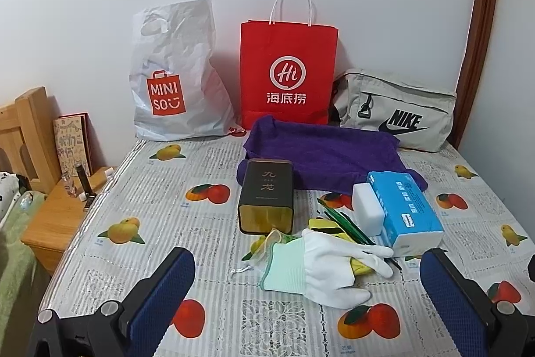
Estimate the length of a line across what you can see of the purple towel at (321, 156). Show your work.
Real size ≈ 34.3 cm
Endpoints: (245, 149), (403, 164)
Size in the image = √((403 - 245)² + (164 - 149)²) = 159 px
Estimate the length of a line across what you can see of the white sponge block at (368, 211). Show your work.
Real size ≈ 9.2 cm
Endpoints: (362, 182), (373, 236)
Size in the image = √((373 - 362)² + (236 - 182)²) = 55 px
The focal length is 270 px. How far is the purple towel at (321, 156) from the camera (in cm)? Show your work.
Depth = focal length × real size / size in the image = 270 × 34.3 / 159 = 58.2 cm
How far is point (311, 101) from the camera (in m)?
0.66
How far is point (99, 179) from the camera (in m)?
0.70
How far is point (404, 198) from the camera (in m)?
0.42
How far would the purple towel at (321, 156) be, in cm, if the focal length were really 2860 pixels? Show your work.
Depth = focal length × real size / size in the image = 2860 × 34.3 / 159 = 617.0 cm
